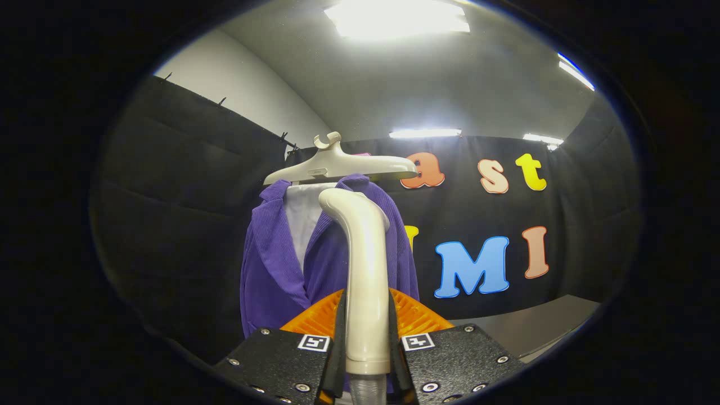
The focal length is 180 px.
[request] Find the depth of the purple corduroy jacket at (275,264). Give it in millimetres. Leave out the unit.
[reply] 280
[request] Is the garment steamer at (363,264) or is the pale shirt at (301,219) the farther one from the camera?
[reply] pale shirt
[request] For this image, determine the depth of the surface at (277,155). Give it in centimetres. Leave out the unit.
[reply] 115.6
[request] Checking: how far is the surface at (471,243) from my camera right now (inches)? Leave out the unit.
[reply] 27.7
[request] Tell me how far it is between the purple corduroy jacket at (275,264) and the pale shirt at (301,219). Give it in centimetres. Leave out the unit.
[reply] 10.7
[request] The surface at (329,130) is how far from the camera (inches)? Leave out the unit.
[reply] 116.7
